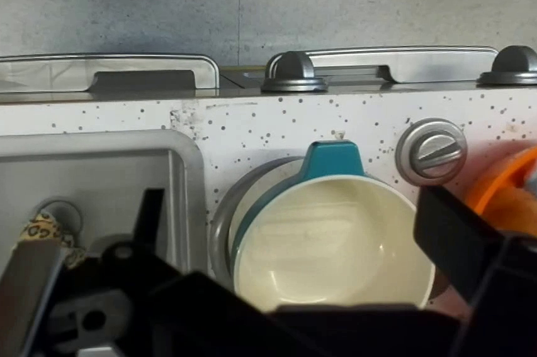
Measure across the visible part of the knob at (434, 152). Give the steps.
True span ≈ 4.9 cm
Edge pixels: (396, 152), (466, 152)
Span in pixels = 466 − 396 = 70 px
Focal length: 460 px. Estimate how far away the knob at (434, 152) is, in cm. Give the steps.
Distance = focal length × true span ÷ span in pixels = 460 × 4.9 ÷ 70 = 32.2 cm
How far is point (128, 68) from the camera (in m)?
0.456
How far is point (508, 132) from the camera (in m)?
0.347
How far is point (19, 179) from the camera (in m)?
0.416
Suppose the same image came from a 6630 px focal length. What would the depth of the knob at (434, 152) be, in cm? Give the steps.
Distance = focal length × true span ÷ span in pixels = 6630 × 4.9 ÷ 70 = 464.1 cm
